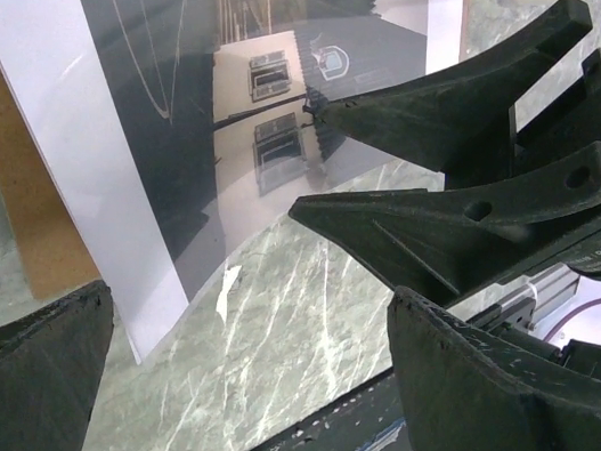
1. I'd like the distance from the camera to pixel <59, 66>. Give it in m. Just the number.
0.168
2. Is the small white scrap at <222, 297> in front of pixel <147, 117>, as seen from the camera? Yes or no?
no
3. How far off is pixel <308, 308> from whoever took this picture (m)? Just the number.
0.314
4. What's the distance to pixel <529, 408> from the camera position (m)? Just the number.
0.070
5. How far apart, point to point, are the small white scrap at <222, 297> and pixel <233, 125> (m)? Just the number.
0.091
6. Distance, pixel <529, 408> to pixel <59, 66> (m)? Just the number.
0.173
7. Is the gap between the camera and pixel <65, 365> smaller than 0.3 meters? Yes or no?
yes
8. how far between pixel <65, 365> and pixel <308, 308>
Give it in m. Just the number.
0.214
